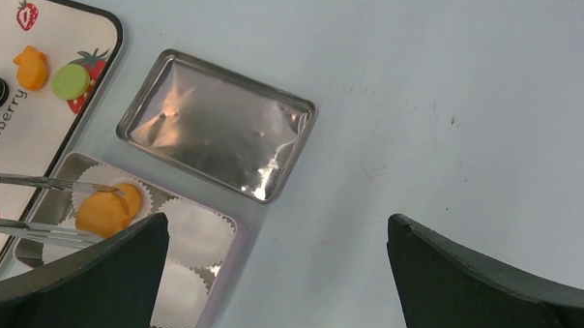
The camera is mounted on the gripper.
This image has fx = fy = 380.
Query: During a left-to-right gripper sweep in the camera's view, is the green disc reached before or after the gripper's present spot?
Result: before
Query: Which side edge of the frame is the strawberry tray at [21, 137] closest to: right or left?
Result: left
Query: If the strawberry tray at [21, 137] were shoved to the right across the picture, would it head toward the middle or the edge?
Result: the middle
